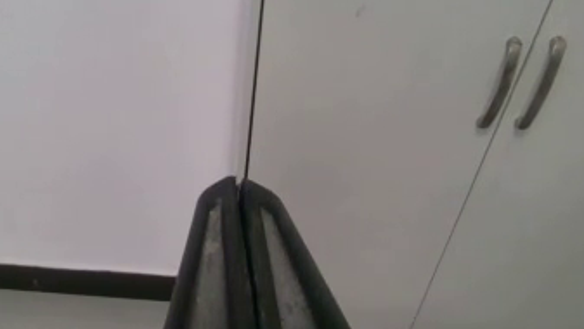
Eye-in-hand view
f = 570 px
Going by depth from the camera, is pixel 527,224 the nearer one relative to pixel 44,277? yes
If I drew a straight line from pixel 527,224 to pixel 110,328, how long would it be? Best guess: 746 millimetres.
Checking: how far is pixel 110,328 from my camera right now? Around 1031 millimetres.
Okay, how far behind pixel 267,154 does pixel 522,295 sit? Just about 160 millimetres.
